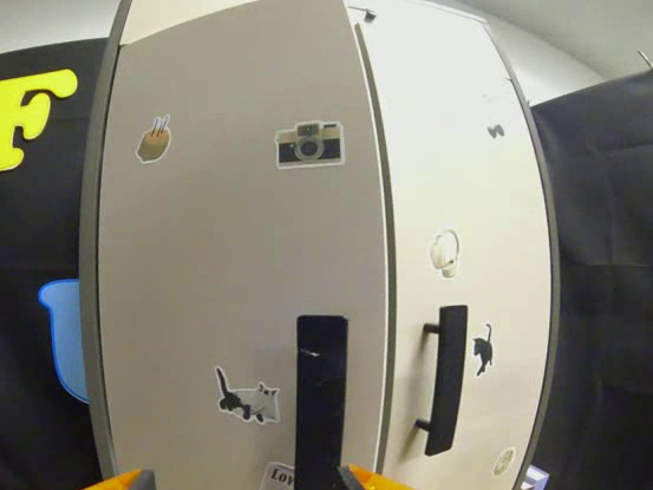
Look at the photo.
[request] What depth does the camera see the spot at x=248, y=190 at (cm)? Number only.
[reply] 26.4
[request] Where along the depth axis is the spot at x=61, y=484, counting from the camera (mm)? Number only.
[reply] 527
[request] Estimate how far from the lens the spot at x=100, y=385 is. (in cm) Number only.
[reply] 28.6
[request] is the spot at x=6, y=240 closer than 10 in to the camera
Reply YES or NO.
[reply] NO.
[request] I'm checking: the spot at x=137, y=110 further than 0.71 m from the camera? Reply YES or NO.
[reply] NO.
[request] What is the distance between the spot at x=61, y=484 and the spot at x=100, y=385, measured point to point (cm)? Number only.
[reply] 63.6
